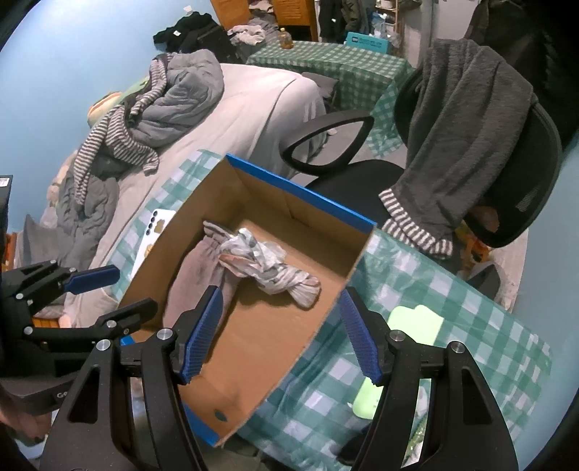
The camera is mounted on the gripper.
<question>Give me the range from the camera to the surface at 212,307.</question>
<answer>~101 millimeters</answer>
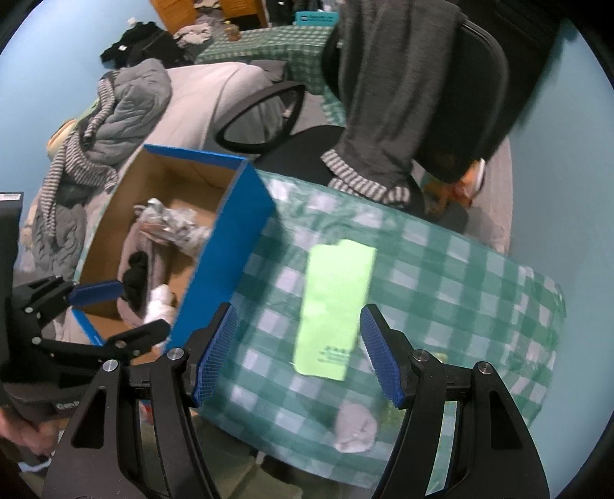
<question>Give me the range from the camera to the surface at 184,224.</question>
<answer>~300 millimeters</answer>
